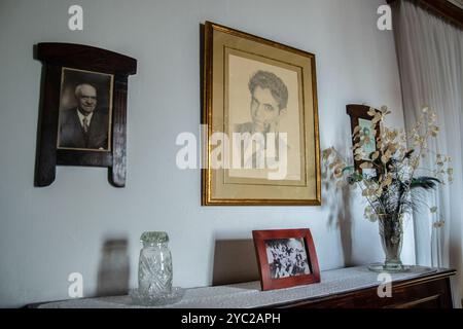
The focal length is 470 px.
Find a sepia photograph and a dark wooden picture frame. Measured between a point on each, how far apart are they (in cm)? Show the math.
Sepia photograph: at (84, 110), depth ≈ 127.3 cm
Dark wooden picture frame: at (54, 103), depth ≈ 122.6 cm
Difference across the image ≈ 6.7 cm
Depth difference = 127.3 − 122.6 = 4.7 cm
Straight-line distance = √(difference across the image² + depth difference²) = √(6.7² + 4.7²) = 8.2 cm
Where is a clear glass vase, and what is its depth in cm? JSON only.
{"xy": [154, 265], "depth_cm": 121.6}
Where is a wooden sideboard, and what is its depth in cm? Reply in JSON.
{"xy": [308, 294], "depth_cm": 125.9}
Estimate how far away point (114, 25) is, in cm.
134.5
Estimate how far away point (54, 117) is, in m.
1.223
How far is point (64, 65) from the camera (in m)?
1.251
